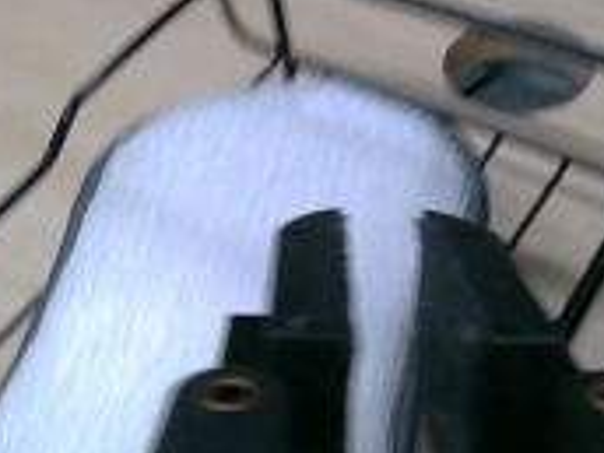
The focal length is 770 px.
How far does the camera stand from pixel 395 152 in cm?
16.8

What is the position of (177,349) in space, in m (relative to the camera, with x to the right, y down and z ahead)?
(-0.022, 0.022, 0.139)

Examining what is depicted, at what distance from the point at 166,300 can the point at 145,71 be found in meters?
0.154

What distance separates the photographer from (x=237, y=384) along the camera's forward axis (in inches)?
2.77

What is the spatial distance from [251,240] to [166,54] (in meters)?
0.148

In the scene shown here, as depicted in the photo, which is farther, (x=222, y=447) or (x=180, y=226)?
(x=180, y=226)

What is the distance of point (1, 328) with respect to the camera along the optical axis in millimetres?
222

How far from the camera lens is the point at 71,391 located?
0.136 m

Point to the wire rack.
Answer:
(61, 128)

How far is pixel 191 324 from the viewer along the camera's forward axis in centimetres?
14.3

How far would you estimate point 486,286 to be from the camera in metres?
0.083

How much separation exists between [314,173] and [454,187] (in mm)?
31

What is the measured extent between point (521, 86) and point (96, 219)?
0.147 metres

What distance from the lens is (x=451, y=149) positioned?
170 millimetres

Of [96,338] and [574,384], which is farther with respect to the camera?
[96,338]

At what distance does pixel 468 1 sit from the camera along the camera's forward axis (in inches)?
10.87

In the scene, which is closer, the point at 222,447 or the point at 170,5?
the point at 222,447

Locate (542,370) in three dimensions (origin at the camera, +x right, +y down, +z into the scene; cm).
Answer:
(2.3, 1.4, 7.2)
